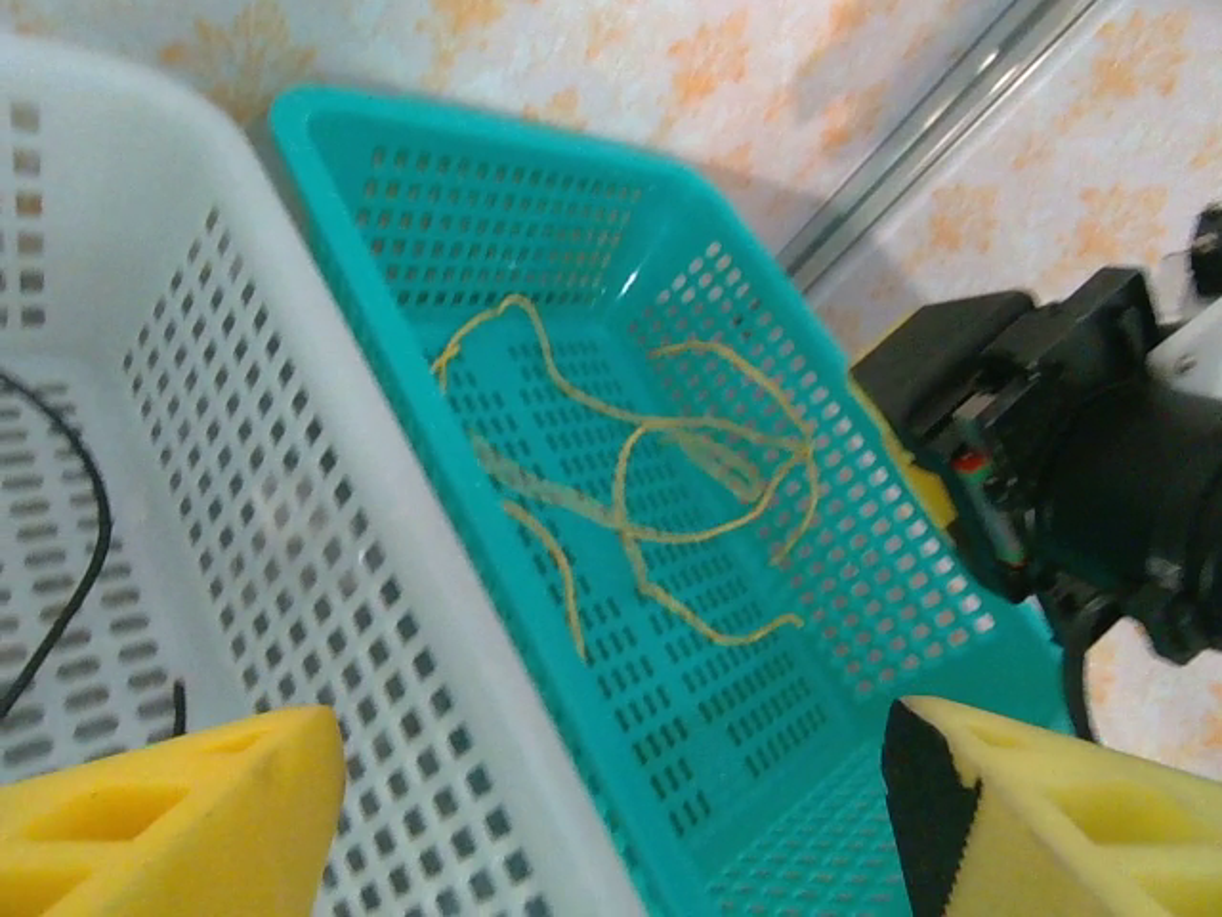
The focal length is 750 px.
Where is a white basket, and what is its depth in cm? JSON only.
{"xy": [291, 568], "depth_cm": 21.6}
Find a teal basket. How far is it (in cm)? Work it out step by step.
Location: (728, 763)
Edges: (515, 120), (898, 872)
Span in the image = sqrt((898 - 515)^2 + (872 - 120)^2) = 844 px
Real span ≈ 33.7 cm
Depth = focal length * real span / span in the image = 750 * 33.7 / 844 = 29.9 cm
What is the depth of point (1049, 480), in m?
0.20
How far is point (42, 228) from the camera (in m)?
0.24
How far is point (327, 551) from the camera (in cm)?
20.7
